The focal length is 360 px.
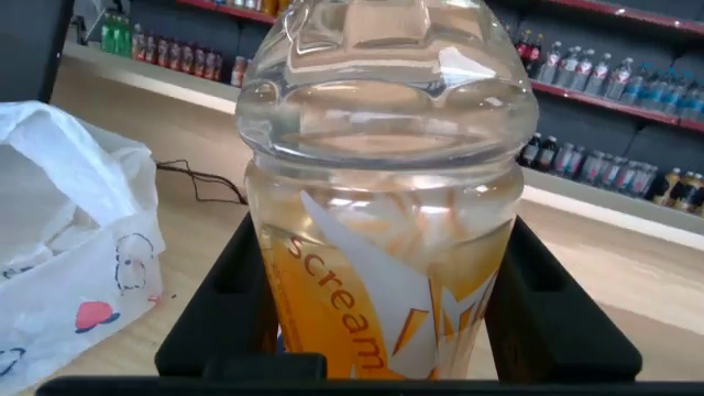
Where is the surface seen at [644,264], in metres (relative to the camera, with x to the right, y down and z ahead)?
(0.442, 0.098, 0.526)

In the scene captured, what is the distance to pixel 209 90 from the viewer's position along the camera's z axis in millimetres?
563

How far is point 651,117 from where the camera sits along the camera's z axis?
59.15 inches

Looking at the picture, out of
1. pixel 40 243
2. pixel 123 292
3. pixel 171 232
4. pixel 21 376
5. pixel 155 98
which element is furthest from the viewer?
pixel 155 98

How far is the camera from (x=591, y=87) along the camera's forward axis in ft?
5.15

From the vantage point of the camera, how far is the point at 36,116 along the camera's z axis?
1.228 ft

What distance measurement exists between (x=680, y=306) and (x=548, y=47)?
1.46 metres

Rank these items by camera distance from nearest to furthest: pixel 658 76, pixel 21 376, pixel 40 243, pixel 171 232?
pixel 21 376 → pixel 40 243 → pixel 171 232 → pixel 658 76

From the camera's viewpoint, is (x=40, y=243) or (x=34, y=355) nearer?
(x=34, y=355)

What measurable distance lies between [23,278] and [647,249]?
73.5cm

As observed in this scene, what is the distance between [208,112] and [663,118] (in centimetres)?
181.6

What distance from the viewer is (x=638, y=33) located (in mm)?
1572

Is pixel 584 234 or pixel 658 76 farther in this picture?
pixel 658 76

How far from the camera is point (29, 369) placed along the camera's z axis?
9.64 inches

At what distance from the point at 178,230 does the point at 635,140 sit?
2.04 meters

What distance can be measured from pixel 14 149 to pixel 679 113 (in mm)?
2137

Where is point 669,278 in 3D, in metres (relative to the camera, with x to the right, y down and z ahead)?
(0.480, 0.119, 0.525)

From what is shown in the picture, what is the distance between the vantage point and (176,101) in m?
0.64

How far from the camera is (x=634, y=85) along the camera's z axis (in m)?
1.52

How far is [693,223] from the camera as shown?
497mm

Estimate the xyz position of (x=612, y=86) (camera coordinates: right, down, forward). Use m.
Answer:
(1.154, -0.496, 1.538)

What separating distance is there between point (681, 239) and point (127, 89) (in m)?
0.89

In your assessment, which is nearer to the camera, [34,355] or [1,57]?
[34,355]
